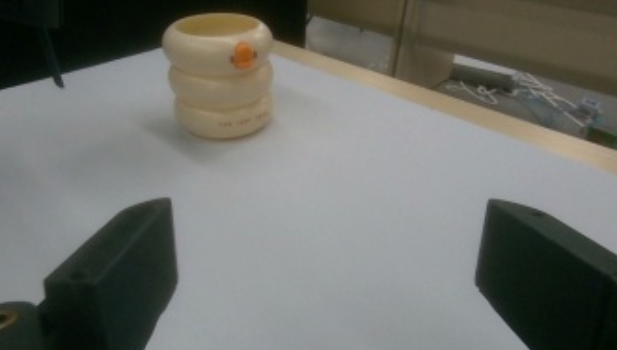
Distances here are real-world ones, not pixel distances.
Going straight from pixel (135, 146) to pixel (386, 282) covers 26.9 centimeters.
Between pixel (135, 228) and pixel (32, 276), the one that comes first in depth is pixel (135, 228).
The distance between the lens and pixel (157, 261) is 8.5 centimeters.
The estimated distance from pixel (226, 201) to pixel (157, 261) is 24.2 centimeters.
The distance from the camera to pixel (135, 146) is 38.6 centimeters.
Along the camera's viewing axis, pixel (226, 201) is 32.4 centimeters out.
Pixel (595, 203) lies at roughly 34.3 centimeters from the camera.
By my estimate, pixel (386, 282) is 26.5 centimeters from the camera.
